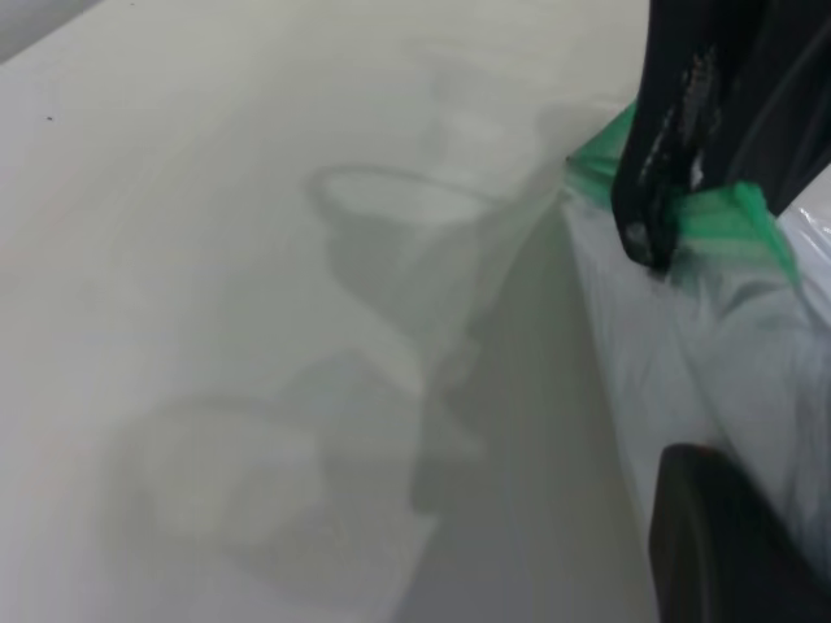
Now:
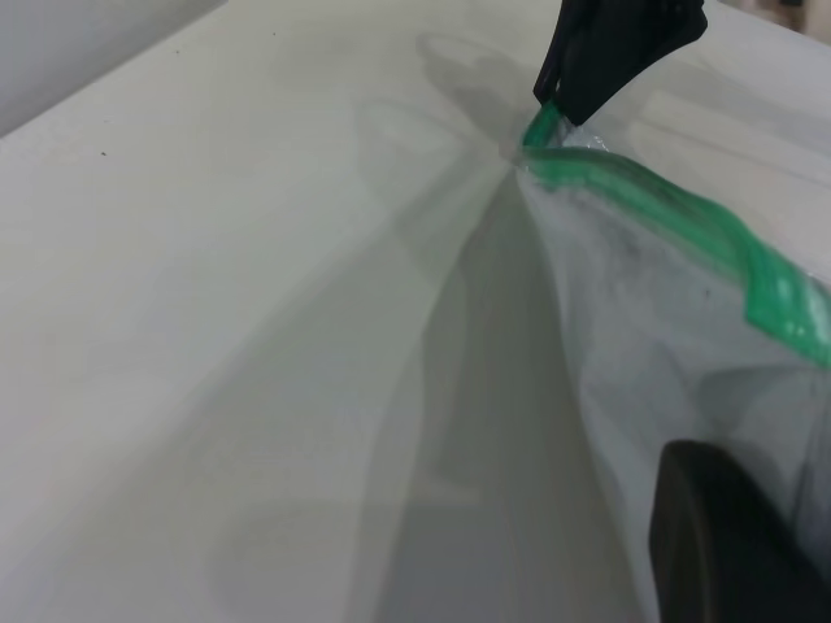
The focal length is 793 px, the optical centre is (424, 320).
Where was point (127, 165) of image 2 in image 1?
[84, 133]
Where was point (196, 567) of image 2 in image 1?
[157, 572]
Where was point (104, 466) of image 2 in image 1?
[57, 465]
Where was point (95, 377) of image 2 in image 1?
[47, 367]
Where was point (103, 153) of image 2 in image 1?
[57, 121]
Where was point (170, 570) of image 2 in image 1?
[128, 576]
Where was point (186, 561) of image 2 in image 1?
[145, 566]
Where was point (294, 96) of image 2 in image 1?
[264, 53]
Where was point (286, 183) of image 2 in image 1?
[255, 149]
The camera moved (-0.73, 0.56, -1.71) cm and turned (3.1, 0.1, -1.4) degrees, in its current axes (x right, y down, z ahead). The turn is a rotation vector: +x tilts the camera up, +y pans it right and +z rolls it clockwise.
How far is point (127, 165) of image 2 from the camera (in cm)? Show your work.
Match in image 1: (84, 133)
Lens distortion: small
Corrected for the turn = (84, 133) rotated by (-3.1, -0.1, 1.4) degrees = (90, 170)
Parallax in x = 90 - 127 = -37 px
Pixels from centre = 90 - 424 = -334 px
Depth = (focal length * move right - pixels from centre * move ahead) / parallax = (793 * (-0.73) - (-334) * (-1.71)) / (-37) = (-578.89 - 571.14) / (-37) = -1150.03 / (-37) = 31.1 cm
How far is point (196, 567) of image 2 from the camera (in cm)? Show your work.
Match in image 1: (157, 572)
Lens distortion: small
Corrected for the turn = (157, 572) rotated by (-3.1, -0.1, 1.4) degrees = (144, 613)
Parallax in x = 144 - 196 = -52 px
Pixels from centre = 144 - 424 = -280 px
Depth = (focal length * move right - pixels from centre * move ahead) / parallax = (793 * (-0.73) - (-280) * (-1.71)) / (-52) = (-578.89 - 478.8) / (-52) = -1057.69 / (-52) = 20.3 cm
